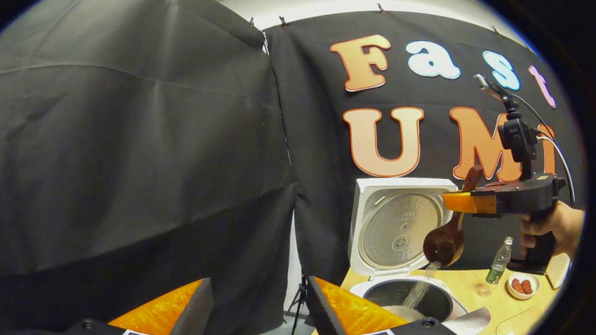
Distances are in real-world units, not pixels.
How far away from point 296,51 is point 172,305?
1235 millimetres

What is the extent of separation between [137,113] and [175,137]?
0.378ft

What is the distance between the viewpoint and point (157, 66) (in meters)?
0.399

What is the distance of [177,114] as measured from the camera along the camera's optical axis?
1.494ft

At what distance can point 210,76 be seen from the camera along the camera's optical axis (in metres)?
0.596

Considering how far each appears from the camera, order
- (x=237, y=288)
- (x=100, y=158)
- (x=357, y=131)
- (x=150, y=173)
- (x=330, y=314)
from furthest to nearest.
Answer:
(x=357, y=131) > (x=237, y=288) > (x=150, y=173) > (x=100, y=158) > (x=330, y=314)

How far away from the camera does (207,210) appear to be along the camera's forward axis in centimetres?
51.8

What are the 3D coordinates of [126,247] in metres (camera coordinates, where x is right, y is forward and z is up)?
(-0.312, 0.286, -0.163)

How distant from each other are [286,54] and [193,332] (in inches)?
49.50

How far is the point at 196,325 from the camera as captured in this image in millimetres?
81

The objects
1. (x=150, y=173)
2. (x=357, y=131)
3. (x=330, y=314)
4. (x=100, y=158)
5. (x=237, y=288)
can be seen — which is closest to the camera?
(x=330, y=314)

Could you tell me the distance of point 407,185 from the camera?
385 mm

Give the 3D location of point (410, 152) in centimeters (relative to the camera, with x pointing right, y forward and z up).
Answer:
(44.9, 79.1, 8.1)

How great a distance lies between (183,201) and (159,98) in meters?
0.281

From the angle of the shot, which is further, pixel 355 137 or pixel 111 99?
pixel 355 137

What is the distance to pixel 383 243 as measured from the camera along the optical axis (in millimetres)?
423

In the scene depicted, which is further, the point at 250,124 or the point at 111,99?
the point at 250,124

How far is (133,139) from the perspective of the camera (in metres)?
0.338

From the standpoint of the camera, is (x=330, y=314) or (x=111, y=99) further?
(x=111, y=99)

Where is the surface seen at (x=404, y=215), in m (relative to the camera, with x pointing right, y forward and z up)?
(0.226, 0.408, -0.102)

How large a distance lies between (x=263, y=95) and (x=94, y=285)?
3.118ft

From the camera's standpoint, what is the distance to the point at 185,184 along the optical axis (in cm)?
45.2

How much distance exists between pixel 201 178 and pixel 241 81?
0.491m
